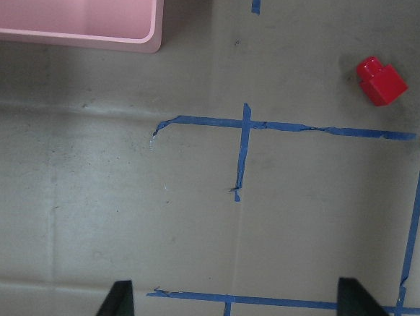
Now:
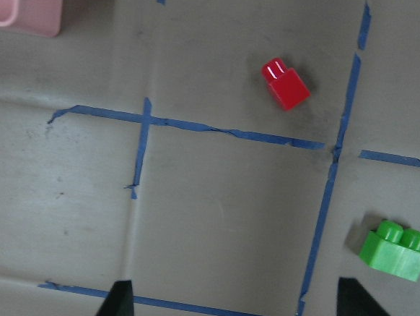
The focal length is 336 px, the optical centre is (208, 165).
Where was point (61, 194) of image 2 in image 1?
[167, 202]
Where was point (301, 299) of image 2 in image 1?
[402, 286]
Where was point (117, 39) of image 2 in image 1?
[217, 50]
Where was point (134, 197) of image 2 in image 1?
[238, 200]
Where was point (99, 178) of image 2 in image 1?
[203, 184]
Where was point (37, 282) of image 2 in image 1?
[146, 291]
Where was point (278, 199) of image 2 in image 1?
[375, 190]
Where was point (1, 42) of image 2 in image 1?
[104, 62]
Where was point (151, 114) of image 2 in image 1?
[251, 119]
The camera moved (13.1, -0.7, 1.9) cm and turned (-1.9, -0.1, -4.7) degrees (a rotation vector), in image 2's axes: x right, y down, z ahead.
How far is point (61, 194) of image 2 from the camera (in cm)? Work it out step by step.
Same point in image 1: (167, 202)
Lens distortion: small
With the camera's turn undone = (167, 202) rotated by (1.9, 0.1, 4.7) degrees = (165, 187)
Parallax in x = 165 - 61 = 104 px
Pixels from centre = 165 - 208 = -43 px
Depth = (focal length × move right - pixels from centre × move ahead) / parallax = (336 × 13.1 - (-43) × 1.9) / 104 = (4401.6 - (-81.7)) / 104 = 4483.3 / 104 = 43.1 cm
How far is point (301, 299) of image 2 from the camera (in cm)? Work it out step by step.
Same point in image 1: (402, 286)
Lens distortion: small
With the camera's turn undone = (402, 286) rotated by (1.9, 0.1, 4.7) degrees = (390, 289)
Parallax in x = 390 - 301 = 89 px
Pixels from centre = 390 - 208 = 182 px
Depth = (focal length × move right - pixels from centre × move ahead) / parallax = (336 × 13.1 - 182 × 1.9) / 89 = (4401.6 - 345.8) / 89 = 4055.8 / 89 = 45.6 cm
